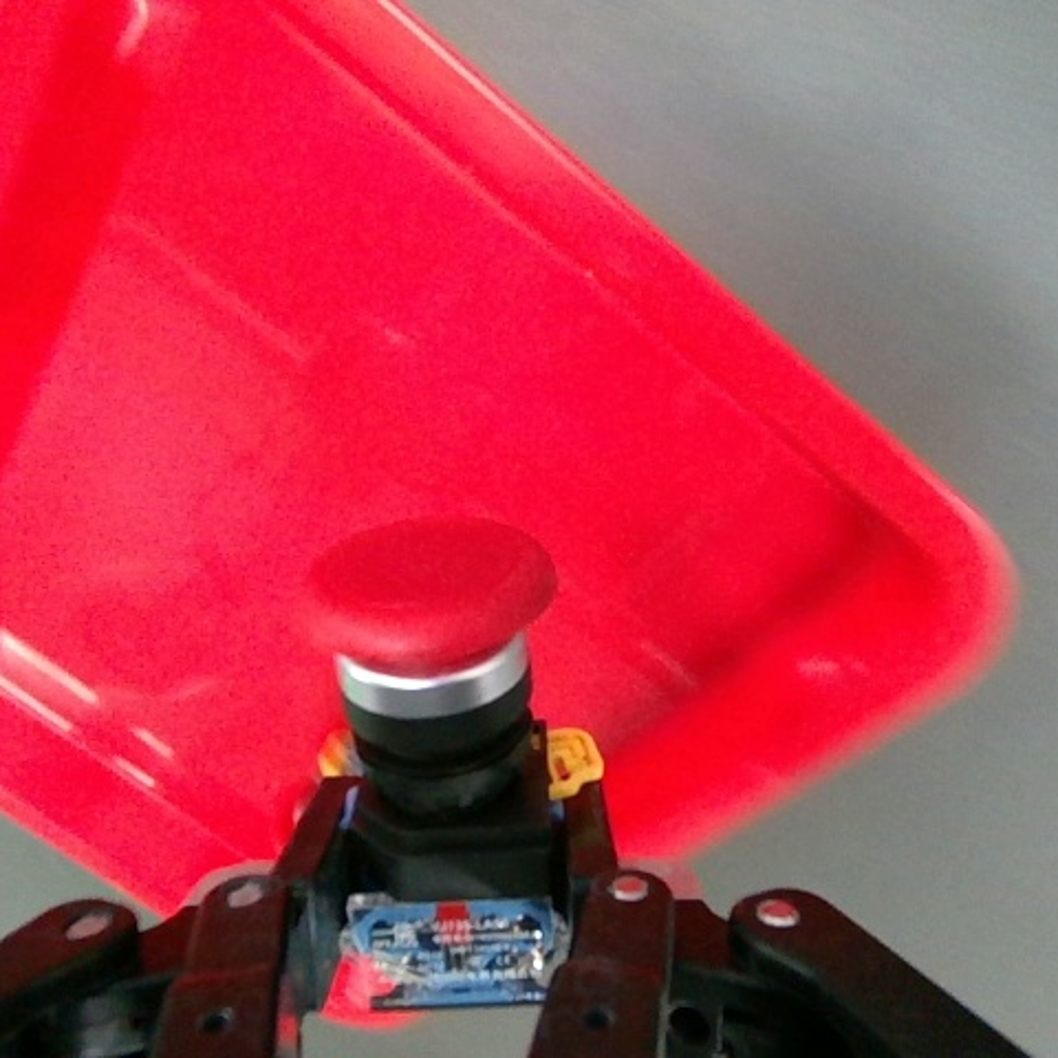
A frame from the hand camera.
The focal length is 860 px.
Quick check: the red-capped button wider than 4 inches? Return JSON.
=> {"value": false}
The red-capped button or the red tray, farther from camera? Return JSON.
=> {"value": "red tray"}
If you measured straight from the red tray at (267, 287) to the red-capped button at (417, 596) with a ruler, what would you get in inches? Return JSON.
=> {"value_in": 5.4}
